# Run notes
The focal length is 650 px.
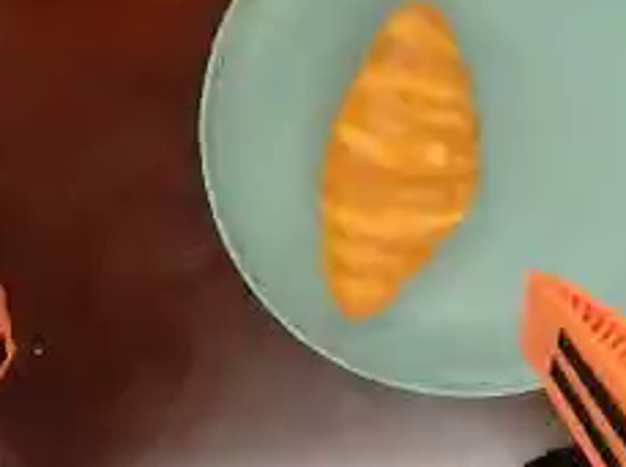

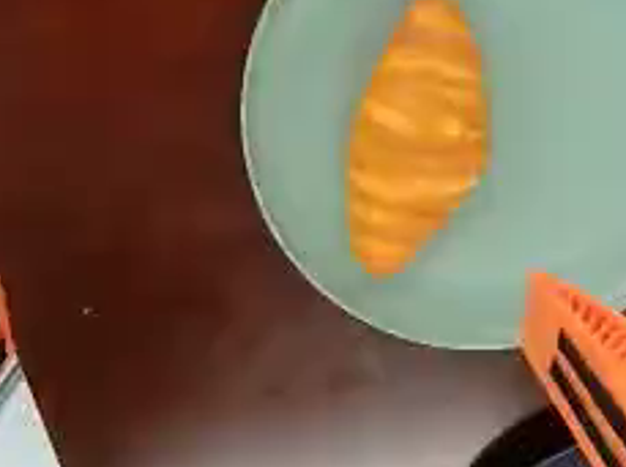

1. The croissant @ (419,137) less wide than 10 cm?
Yes
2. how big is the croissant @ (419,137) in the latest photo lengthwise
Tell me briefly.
It's about 12.5 cm long.
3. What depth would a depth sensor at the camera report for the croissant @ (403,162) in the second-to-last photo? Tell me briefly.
Its depth is about 27.0 cm.
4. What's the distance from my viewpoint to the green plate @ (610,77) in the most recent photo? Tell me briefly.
Roughly 33.4 cm from the viewpoint.
